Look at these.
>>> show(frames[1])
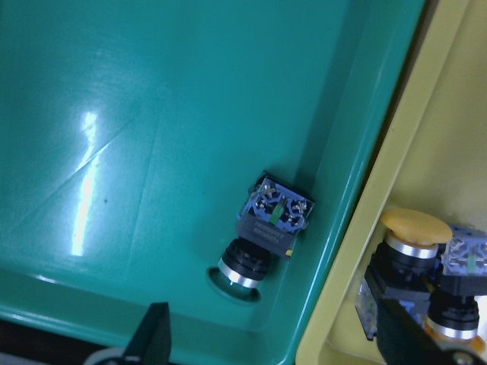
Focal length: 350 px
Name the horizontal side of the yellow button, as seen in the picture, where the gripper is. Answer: left
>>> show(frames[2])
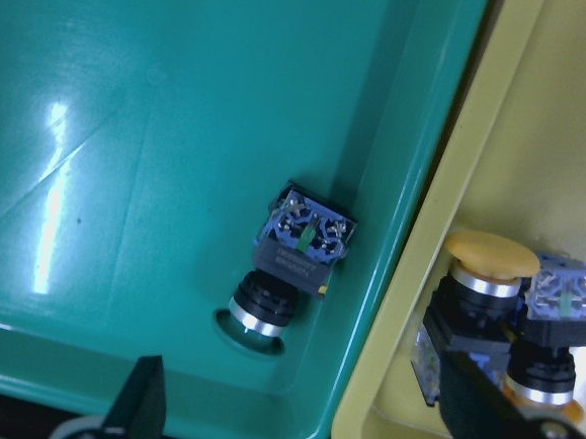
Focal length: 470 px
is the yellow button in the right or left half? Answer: right
